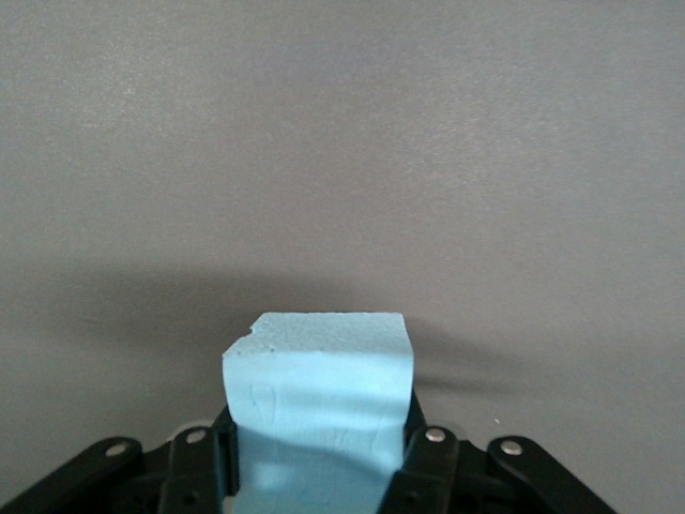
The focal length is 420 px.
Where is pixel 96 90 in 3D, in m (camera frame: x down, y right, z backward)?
(-0.076, -0.113, -0.186)

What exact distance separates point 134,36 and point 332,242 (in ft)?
0.418

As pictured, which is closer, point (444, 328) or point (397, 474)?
point (397, 474)

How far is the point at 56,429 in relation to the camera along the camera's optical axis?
20.3 centimetres

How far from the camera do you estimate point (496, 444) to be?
10.9cm

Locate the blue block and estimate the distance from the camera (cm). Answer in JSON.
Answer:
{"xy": [318, 402], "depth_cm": 12.9}

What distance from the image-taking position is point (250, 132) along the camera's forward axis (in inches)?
7.37

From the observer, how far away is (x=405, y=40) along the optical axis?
0.182 metres

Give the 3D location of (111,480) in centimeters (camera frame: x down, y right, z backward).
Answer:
(5.5, -5.8, -10.1)

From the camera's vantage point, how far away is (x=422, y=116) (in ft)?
0.609

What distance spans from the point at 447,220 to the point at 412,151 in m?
0.035

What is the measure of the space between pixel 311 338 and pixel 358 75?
0.117 meters

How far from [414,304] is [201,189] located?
11.2 cm

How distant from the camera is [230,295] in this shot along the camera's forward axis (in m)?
0.195

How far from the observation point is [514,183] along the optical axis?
7.42 inches

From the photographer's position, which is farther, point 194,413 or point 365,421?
point 194,413

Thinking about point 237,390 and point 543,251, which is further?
point 543,251

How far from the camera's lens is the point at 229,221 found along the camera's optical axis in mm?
192
